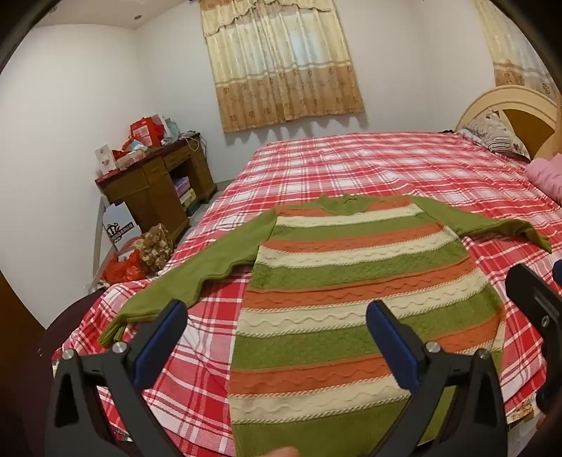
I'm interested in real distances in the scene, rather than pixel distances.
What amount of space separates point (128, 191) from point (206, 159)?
1.138m

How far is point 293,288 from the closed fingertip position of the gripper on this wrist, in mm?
202

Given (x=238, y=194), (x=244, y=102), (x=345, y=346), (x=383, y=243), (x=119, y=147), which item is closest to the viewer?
(x=345, y=346)

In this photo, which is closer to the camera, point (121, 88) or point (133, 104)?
point (121, 88)

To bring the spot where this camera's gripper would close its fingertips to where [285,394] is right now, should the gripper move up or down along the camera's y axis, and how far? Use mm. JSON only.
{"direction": "down", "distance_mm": 150}

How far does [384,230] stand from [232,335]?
34.3 cm

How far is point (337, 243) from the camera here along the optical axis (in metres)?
0.396

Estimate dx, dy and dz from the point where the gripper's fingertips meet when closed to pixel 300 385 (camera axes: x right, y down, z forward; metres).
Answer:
(0.031, 0.140, 0.084)

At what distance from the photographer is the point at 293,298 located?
31.2 centimetres

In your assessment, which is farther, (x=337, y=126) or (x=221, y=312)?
(x=337, y=126)

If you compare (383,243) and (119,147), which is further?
(119,147)

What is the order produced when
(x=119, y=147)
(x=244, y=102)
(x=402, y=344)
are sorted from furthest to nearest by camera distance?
(x=244, y=102) > (x=119, y=147) > (x=402, y=344)

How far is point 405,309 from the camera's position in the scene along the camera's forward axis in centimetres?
25.0

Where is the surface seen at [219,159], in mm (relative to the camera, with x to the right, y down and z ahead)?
(-655, -958, 2387)

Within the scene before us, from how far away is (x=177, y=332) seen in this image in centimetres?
8.8

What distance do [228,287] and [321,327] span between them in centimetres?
17.2

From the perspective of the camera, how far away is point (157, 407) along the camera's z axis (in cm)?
18.8

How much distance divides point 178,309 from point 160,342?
22mm

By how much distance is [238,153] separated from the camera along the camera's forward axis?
7.634ft

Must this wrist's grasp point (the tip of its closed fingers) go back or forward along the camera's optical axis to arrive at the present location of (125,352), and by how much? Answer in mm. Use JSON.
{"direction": "back", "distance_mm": 73}

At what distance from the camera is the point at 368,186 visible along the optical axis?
0.587 m

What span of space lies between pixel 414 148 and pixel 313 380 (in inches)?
44.60

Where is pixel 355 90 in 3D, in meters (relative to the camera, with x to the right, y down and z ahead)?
(0.844, -1.556, 1.725)

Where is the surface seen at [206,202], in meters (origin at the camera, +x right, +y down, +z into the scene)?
(-0.769, -0.415, 2.306)

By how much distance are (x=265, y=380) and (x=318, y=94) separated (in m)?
2.352

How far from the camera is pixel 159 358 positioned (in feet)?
0.229

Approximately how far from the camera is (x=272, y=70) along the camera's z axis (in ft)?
5.616
